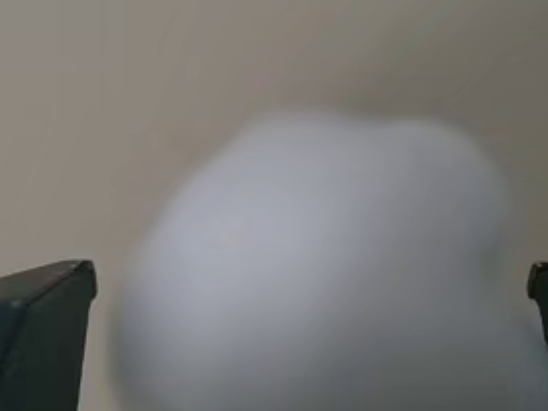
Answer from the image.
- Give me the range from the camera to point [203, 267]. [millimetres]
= 94
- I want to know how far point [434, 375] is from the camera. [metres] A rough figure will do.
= 0.08
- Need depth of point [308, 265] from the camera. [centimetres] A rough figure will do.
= 9
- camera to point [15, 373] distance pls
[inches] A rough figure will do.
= 3
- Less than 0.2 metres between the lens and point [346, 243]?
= Yes
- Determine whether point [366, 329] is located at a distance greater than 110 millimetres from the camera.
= No
